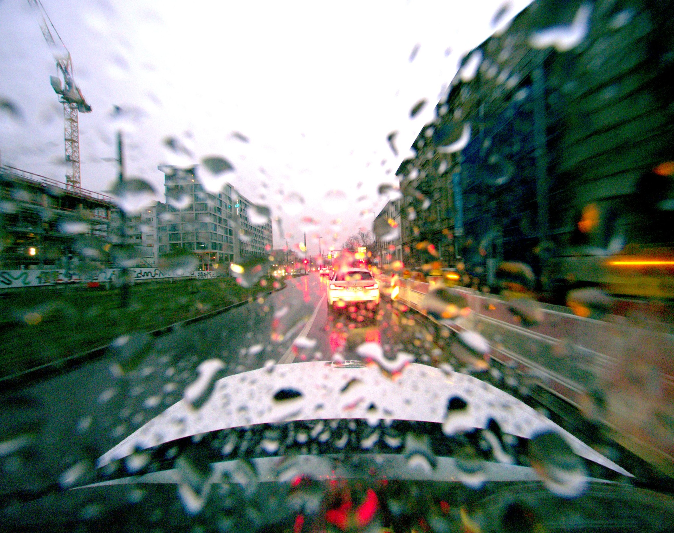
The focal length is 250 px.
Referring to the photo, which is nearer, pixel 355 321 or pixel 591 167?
pixel 591 167

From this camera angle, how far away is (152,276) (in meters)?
49.5

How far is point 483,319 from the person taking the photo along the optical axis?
404cm

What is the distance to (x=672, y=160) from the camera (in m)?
3.06

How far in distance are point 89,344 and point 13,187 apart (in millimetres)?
7368

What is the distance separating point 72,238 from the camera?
43.7 metres

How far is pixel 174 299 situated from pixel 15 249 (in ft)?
134

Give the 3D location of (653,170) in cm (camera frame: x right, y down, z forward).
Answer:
(349, -104, 283)

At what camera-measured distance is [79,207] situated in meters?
45.2

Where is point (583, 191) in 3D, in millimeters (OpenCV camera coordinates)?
(3049, -909, 3178)

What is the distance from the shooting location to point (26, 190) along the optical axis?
27.2 ft

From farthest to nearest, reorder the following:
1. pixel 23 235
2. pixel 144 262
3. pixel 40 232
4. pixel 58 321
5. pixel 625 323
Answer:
pixel 144 262
pixel 40 232
pixel 23 235
pixel 58 321
pixel 625 323

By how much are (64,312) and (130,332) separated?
33.4ft

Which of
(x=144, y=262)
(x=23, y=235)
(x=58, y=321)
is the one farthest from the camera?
(x=144, y=262)

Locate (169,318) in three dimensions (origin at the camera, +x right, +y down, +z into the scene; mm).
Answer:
(-5213, 1597, 7646)

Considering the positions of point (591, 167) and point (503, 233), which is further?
point (503, 233)

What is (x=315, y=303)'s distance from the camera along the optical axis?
7713mm

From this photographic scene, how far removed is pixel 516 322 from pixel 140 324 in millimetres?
8694

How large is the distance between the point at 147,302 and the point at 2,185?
809 centimetres

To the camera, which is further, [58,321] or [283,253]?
[283,253]

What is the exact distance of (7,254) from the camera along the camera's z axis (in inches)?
1379

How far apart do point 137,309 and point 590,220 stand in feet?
47.3

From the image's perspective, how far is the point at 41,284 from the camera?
32789 millimetres
